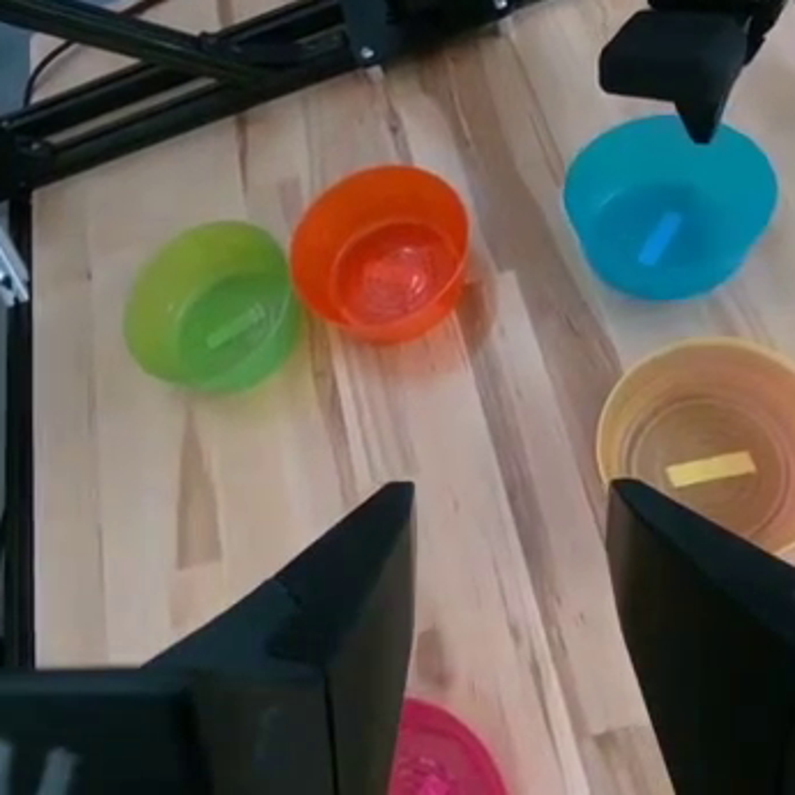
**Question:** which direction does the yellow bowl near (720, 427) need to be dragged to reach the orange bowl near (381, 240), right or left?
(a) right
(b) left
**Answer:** b

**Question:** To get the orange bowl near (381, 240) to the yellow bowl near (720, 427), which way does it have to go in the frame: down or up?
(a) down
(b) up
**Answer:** a

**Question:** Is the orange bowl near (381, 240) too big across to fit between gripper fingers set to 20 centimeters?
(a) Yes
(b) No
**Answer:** b

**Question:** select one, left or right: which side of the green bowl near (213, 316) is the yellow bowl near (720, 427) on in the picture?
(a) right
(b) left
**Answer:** a

